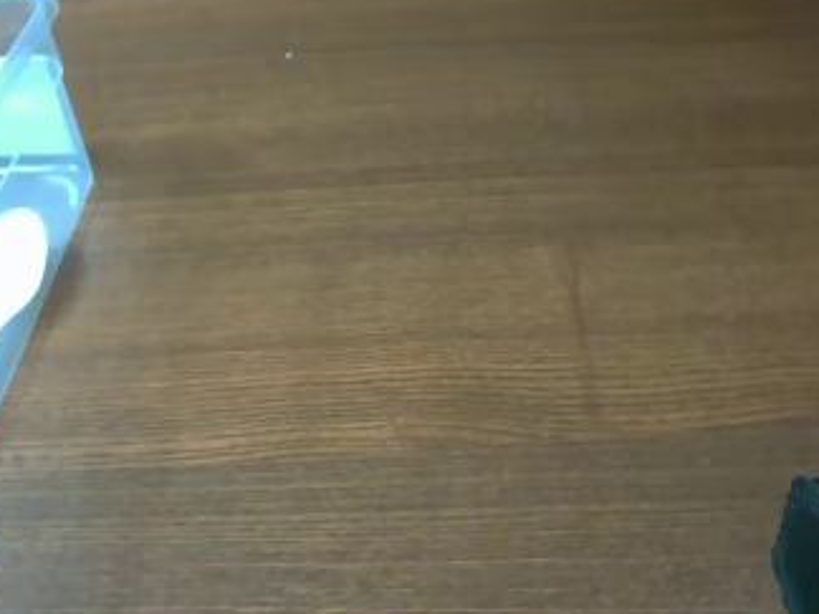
Euclidean distance, fingertips → the white spoon at (1, 269)? I need it in centimeters. Round it.
Answer: Roughly 31 centimetres
